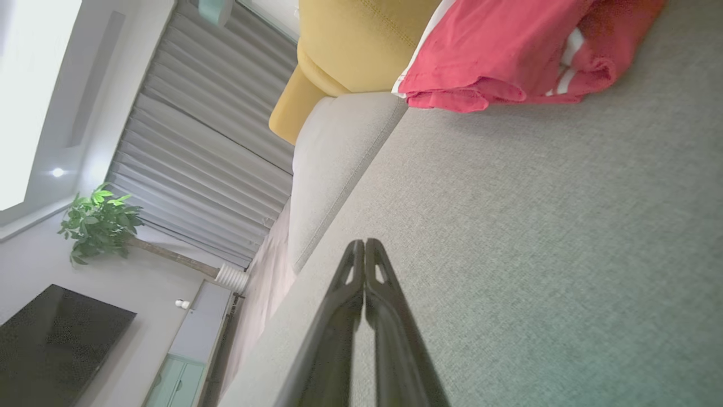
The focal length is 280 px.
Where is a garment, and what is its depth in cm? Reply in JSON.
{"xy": [508, 51], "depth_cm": 15.4}
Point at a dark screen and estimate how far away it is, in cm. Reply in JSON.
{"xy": [51, 339], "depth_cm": 205.4}
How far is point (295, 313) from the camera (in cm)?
39.1
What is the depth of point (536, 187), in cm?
17.0
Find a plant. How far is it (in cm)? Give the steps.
Pixel: (102, 226)
Endpoints: (80, 264), (116, 197)
Span in the image = √((116 − 80)² + (264 − 197)²) = 76 px
Physical span ≈ 84.7 cm
Distance = focal length × physical span ÷ span in the image = 280 × 84.7 ÷ 76 = 312.1 cm
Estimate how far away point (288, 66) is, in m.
3.431
